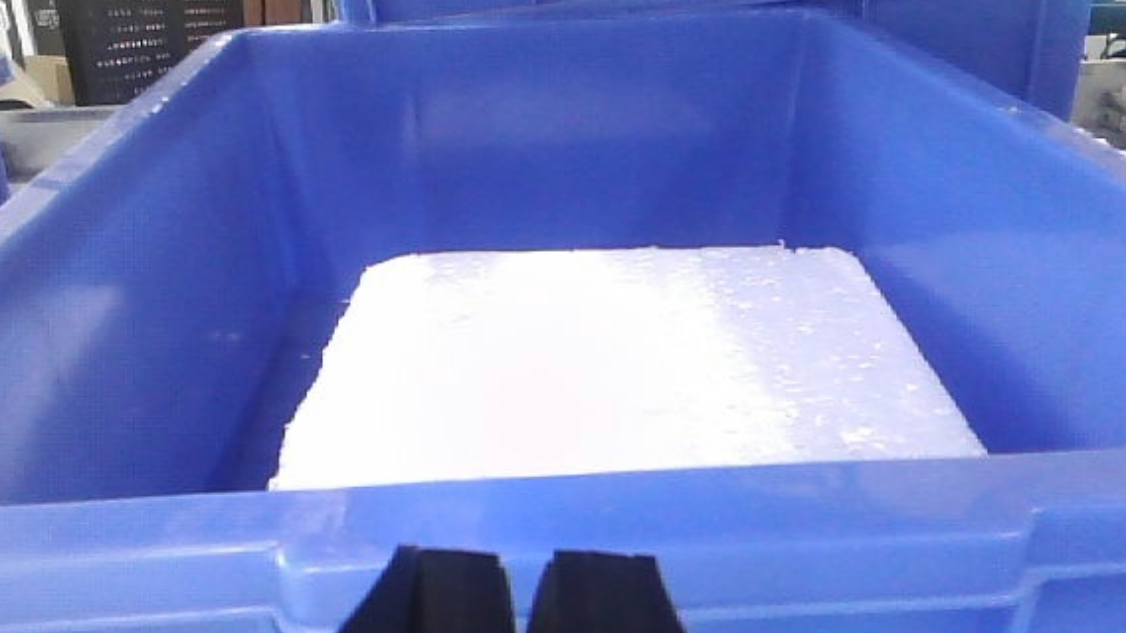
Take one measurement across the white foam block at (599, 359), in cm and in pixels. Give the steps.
True size ≈ 24.1 cm
Edge pixels: (317, 373), (914, 344)
Apparent size = √((914 − 317)² + (373 − 344)²) = 598 px
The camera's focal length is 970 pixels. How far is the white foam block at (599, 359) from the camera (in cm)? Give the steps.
Depth = focal length × true size ÷ apparent size = 970 × 24.1 ÷ 598 = 39.1 cm
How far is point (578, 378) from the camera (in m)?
0.39
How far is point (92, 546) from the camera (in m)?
0.17
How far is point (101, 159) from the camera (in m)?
0.35
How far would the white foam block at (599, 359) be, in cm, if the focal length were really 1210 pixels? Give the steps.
Depth = focal length × true size ÷ apparent size = 1210 × 24.1 ÷ 598 = 48.8 cm
